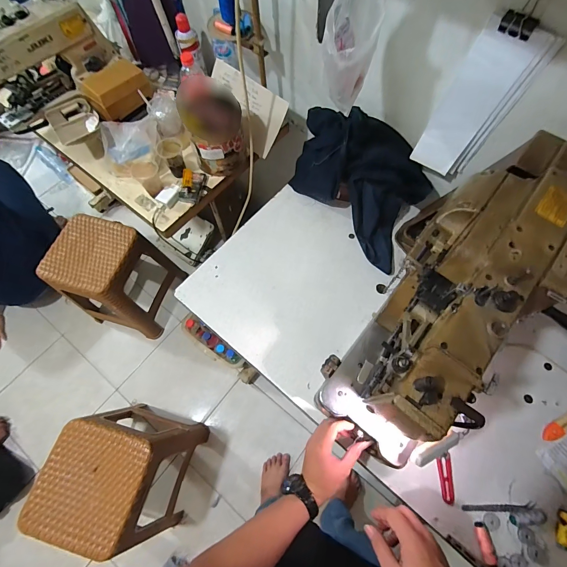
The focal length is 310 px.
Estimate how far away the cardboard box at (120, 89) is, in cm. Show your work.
Opposite edges: (93, 107), (142, 71)
True size ≈ 18.3 cm
Size in the image = √((142 − 93)² + (107 − 71)²) = 61 px
Depth = focal length × true size ÷ size in the image = 310 × 18.3 ÷ 61 = 93.0 cm
